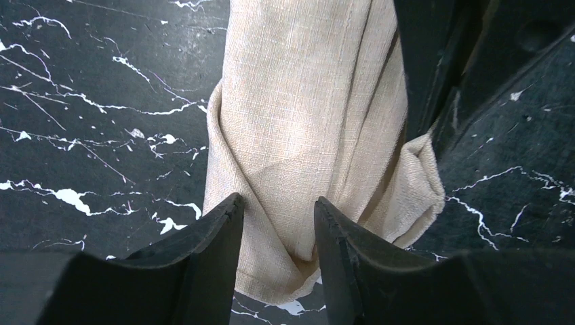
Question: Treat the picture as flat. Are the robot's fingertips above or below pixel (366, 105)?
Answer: In the picture, the robot's fingertips are below pixel (366, 105).

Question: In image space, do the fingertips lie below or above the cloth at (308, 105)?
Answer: The fingertips appear below the cloth at (308, 105) in the frame.

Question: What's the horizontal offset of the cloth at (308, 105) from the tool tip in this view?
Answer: Roughly 1.6 cm right.

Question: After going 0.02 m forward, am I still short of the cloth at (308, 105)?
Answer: yes

